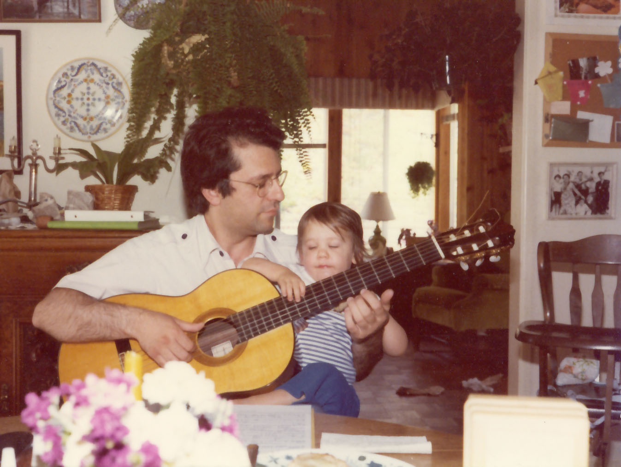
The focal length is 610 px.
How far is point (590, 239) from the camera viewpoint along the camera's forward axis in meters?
2.24

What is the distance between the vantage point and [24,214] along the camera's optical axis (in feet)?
7.32

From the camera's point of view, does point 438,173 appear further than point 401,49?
Yes

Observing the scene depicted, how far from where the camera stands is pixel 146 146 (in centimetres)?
176

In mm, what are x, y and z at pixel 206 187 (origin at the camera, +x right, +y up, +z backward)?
(-286, 126, -1680)

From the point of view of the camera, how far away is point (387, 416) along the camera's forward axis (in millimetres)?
3133

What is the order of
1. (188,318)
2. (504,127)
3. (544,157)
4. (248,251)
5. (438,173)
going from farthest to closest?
(438,173) → (504,127) → (544,157) → (248,251) → (188,318)

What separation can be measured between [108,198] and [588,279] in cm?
207

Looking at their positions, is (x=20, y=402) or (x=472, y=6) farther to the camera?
(x=472, y=6)

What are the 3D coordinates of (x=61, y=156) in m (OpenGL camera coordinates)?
(-0.92, 0.28, -2.25)

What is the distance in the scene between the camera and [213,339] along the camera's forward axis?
55.6 inches

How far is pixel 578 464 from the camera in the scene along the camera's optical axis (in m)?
0.46

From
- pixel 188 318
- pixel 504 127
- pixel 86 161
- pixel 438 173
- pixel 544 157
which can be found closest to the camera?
pixel 188 318

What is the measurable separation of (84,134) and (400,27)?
173cm

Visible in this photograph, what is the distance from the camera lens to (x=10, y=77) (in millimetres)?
2283

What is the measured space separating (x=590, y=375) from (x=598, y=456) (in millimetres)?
285

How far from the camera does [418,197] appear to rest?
741cm

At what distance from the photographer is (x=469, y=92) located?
6.41 metres

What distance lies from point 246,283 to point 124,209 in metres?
0.87

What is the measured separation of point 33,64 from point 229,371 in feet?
5.14

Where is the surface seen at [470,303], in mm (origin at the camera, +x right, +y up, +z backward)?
(1136, -498, -4320)

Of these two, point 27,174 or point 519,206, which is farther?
point 519,206

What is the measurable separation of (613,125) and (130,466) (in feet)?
9.17
